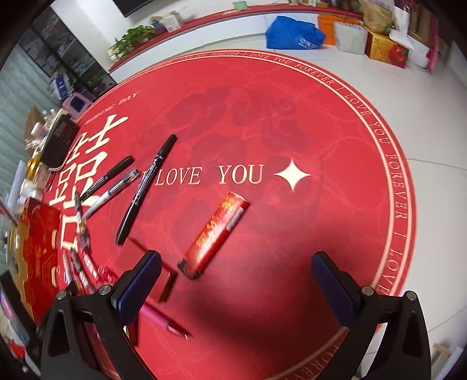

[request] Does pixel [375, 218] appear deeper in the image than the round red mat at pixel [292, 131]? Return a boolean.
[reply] False
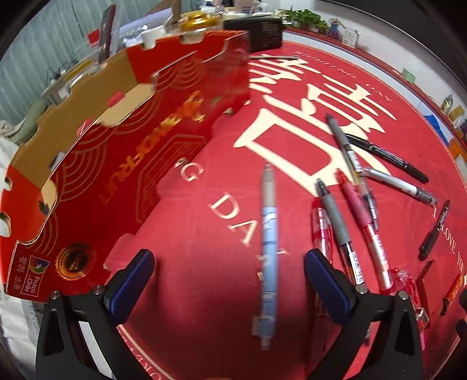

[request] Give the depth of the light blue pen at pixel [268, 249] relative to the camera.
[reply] That's 114 mm.
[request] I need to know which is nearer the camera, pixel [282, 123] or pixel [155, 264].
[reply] The closer one is pixel [155, 264].
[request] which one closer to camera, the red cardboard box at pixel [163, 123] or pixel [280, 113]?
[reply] The red cardboard box at pixel [163, 123] is the nearer one.
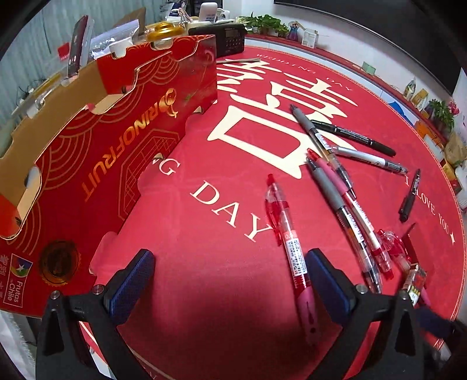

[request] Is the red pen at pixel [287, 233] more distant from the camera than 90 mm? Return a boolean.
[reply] True
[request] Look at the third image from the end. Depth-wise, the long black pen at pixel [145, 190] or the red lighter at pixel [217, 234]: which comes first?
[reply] Should be the red lighter.
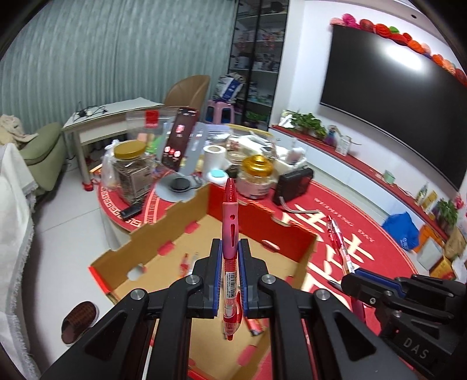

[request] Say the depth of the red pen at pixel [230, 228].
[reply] The red pen at pixel [230, 228] sits about 120 mm away.
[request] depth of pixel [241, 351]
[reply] That's 197 mm.
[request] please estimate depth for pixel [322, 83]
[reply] Estimated at 1531 mm.
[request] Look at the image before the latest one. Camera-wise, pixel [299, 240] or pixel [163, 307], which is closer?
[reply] Pretty sure it's pixel [163, 307].
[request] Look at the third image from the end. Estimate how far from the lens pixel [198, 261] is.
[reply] I'd estimate 120 mm.
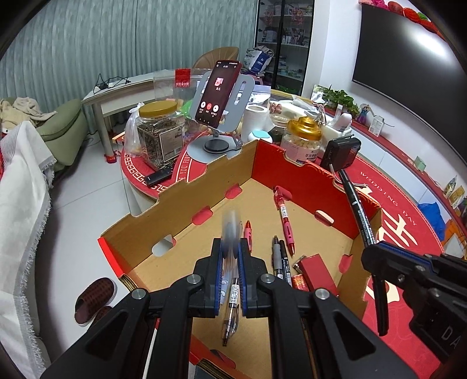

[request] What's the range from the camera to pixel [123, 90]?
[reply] 851 mm from the camera.
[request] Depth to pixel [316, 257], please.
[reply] The camera is 219 mm from pixel [316, 257].
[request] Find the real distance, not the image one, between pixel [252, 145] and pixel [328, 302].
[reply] I'd say 280 mm.
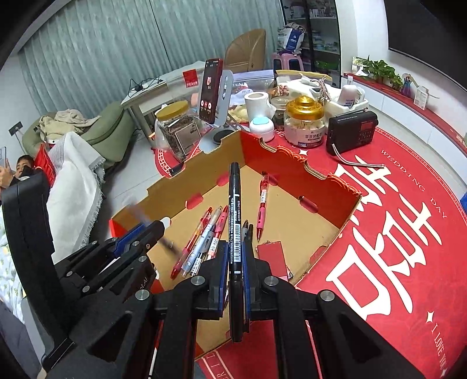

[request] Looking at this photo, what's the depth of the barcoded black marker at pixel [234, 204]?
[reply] Roughly 136 mm.
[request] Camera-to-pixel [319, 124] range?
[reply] I'd say 349 mm.
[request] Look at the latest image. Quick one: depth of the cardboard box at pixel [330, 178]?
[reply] That's 217 mm.
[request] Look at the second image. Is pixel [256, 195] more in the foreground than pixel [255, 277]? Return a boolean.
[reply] False
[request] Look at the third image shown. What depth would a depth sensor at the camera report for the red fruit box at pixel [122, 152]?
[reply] 101 mm from the camera.
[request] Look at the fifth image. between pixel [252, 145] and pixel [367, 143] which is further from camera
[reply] pixel [367, 143]
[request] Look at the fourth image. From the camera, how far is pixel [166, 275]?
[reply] It's 288 mm away.
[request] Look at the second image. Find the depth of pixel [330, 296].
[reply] Roughly 70 mm from the viewpoint.
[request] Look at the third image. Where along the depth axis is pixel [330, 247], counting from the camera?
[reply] 116 mm, roughly.
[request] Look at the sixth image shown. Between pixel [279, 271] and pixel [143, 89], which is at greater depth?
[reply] Pixel [143, 89], by depth.
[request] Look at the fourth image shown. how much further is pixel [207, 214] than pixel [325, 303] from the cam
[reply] 370 mm, approximately.
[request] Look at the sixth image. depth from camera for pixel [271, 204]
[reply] Roughly 314 mm from the viewpoint.
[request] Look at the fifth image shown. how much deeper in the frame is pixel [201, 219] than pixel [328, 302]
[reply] 226 mm farther.
